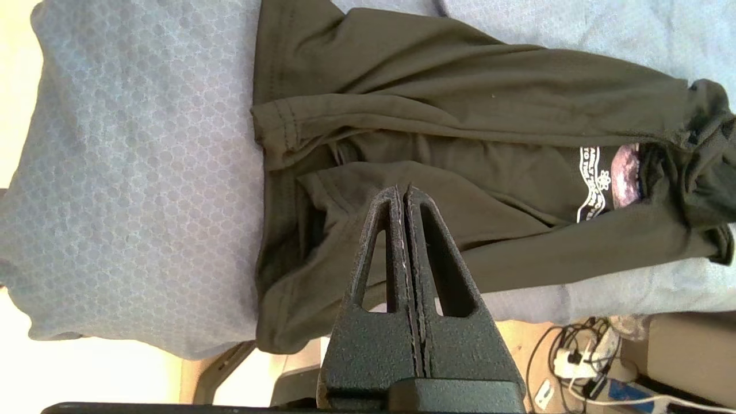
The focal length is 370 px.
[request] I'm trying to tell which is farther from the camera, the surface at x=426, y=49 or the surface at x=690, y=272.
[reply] The surface at x=690, y=272.
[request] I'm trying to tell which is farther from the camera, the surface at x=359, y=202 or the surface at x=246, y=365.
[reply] The surface at x=246, y=365.
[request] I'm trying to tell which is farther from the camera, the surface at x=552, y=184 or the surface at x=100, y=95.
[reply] The surface at x=552, y=184.
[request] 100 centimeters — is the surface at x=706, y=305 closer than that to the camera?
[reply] Yep.
